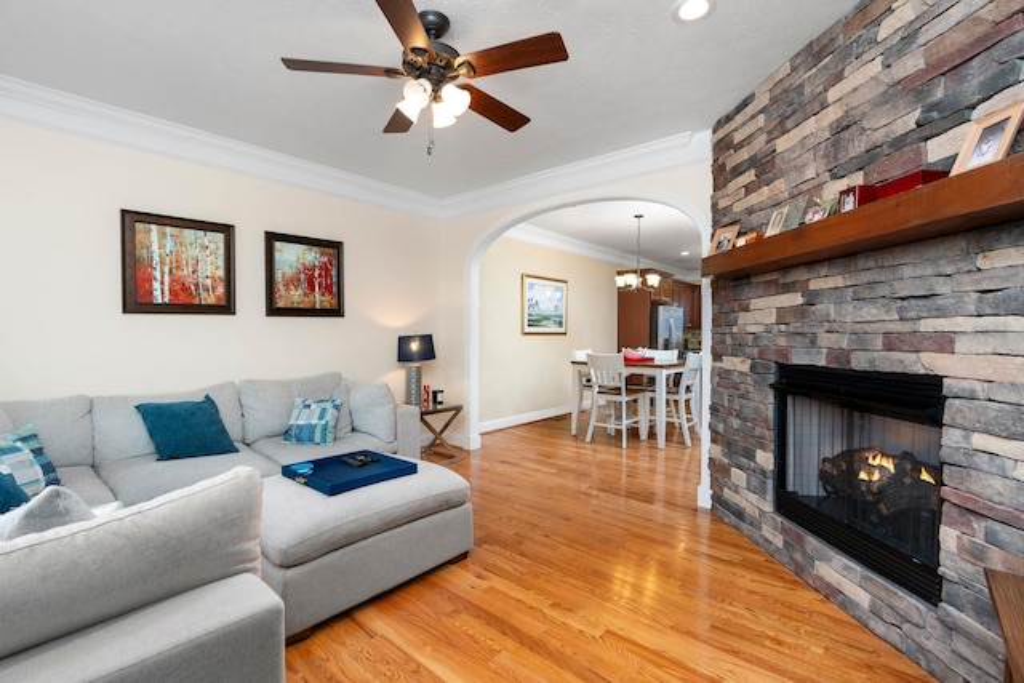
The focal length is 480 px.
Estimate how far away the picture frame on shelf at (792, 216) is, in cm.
235.5
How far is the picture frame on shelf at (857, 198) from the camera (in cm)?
189.0
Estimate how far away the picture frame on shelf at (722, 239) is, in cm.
296.1
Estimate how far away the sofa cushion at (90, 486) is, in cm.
243.4
